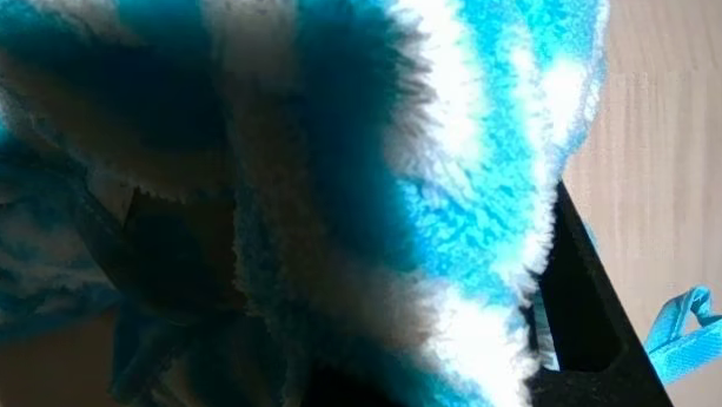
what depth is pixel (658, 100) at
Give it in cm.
About 42.9cm
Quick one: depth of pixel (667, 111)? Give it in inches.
About 17.0in
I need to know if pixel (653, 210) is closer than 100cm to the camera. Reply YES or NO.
YES
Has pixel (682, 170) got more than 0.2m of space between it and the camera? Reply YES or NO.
YES
